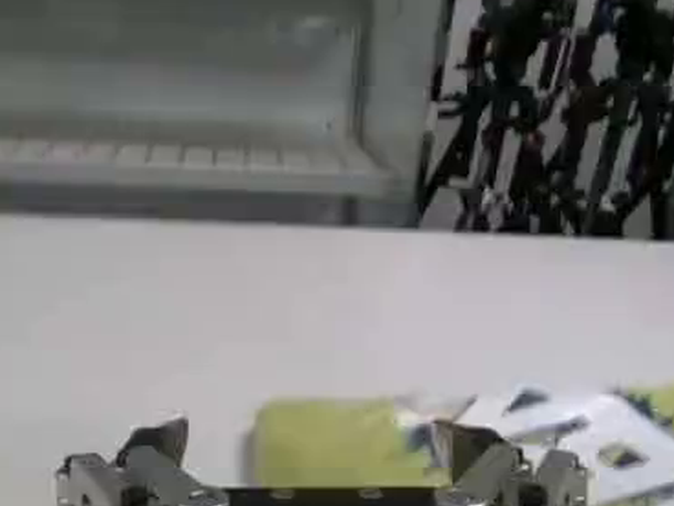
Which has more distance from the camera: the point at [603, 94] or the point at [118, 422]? the point at [603, 94]
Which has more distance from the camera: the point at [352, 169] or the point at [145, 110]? the point at [145, 110]
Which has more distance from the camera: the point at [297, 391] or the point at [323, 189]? the point at [323, 189]
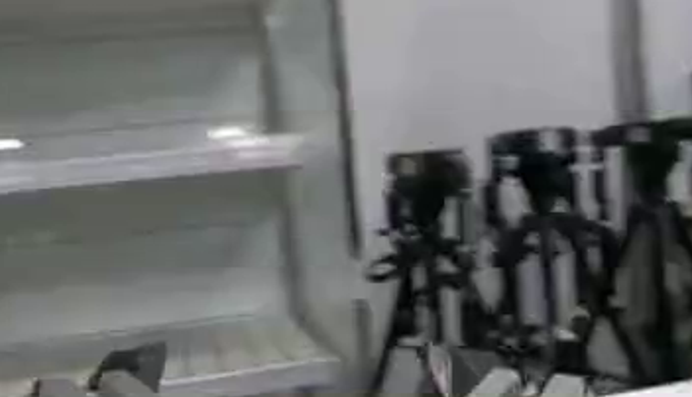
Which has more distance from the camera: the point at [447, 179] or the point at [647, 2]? the point at [647, 2]
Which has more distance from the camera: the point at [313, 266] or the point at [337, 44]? the point at [313, 266]
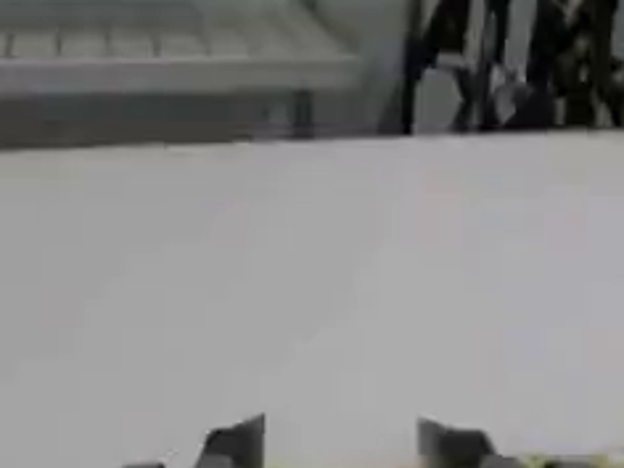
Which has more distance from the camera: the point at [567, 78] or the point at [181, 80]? the point at [567, 78]
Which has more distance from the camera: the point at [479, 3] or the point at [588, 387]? the point at [479, 3]
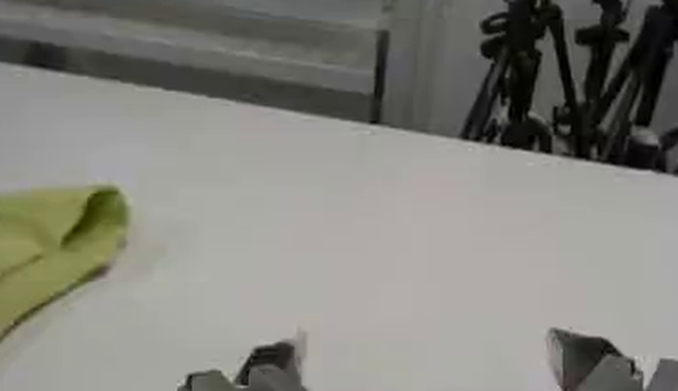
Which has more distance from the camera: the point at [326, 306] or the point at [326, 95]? the point at [326, 95]
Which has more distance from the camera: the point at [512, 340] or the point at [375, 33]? the point at [375, 33]
